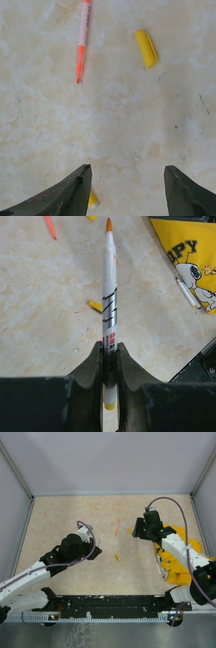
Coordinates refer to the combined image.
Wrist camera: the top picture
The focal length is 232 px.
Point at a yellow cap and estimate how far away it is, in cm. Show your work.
Location: (146, 48)
Opposite edges: (140, 28), (153, 66)
Size in the image = √((153 - 140)² + (66 - 28)²) = 40 px
Actual size ≈ 4.3 cm
Distance = focal length · actual size / size in the image = 232 · 4.3 / 40 = 24.9 cm
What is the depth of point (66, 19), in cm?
28.6
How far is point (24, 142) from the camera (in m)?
0.337
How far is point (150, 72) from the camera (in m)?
0.262
